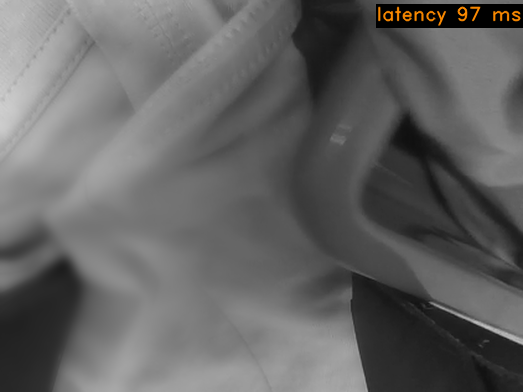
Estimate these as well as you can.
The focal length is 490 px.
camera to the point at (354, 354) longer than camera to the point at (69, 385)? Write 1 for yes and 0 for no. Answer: 1
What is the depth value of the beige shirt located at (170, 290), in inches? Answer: about 5.5 inches
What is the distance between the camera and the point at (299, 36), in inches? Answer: about 5.0 inches
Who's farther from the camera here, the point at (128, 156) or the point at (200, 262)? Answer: the point at (200, 262)
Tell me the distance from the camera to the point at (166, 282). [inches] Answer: about 5.5 inches
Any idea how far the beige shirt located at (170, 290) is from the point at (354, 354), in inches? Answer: about 2.9 inches
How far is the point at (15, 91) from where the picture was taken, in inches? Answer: about 4.7 inches
